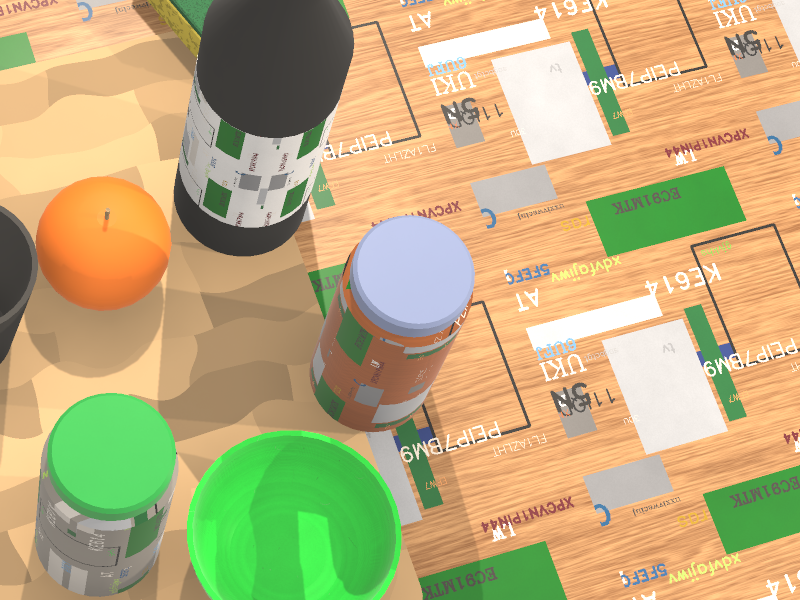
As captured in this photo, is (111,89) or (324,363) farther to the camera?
(111,89)

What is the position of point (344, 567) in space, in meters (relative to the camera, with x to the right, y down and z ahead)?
(-0.030, 0.143, 1.272)

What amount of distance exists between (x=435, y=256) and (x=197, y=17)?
0.839ft

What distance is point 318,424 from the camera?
1308 mm

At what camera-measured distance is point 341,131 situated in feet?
4.53

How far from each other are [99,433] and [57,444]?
0.068 ft

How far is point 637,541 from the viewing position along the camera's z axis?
131.3cm

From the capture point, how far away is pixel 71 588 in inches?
48.76

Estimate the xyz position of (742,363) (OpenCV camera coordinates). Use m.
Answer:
(0.197, 0.037, 1.366)

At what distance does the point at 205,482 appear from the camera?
4.065 feet

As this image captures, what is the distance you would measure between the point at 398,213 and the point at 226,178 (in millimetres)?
146

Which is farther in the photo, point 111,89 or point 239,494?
point 111,89

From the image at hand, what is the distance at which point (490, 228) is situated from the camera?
4.504 ft

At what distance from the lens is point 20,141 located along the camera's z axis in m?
1.34

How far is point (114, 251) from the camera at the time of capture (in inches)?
49.53

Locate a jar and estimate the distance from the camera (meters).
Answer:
[104, 494], 1.123 meters

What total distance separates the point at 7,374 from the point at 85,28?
22.0cm
